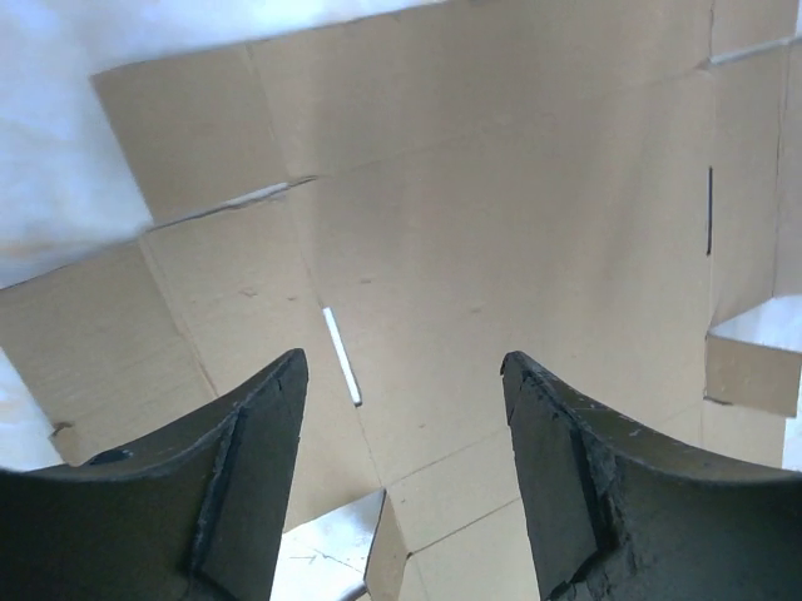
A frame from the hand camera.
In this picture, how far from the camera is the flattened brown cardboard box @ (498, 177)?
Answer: 0.255m.
